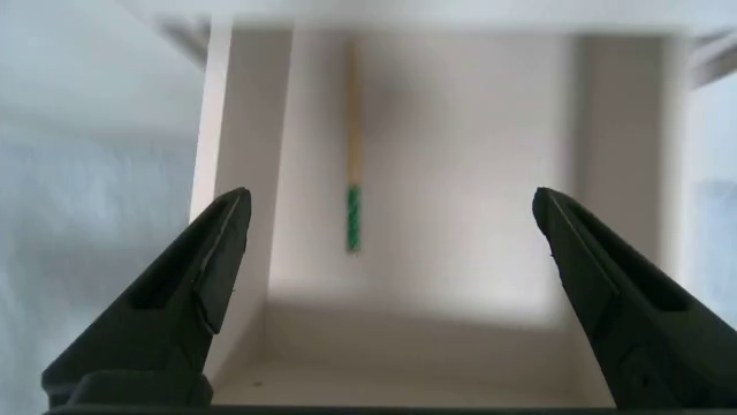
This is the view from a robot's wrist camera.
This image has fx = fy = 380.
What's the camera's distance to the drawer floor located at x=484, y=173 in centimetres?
41.1
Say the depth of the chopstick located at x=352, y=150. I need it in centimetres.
43.1
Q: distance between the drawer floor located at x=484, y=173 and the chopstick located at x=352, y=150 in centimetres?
14.8
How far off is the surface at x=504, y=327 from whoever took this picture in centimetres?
39.2
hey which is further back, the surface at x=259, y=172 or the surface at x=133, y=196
surface at x=133, y=196
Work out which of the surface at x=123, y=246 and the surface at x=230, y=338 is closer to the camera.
surface at x=230, y=338
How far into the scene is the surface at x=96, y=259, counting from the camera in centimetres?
84.9
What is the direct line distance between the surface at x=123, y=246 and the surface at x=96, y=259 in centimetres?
7.5
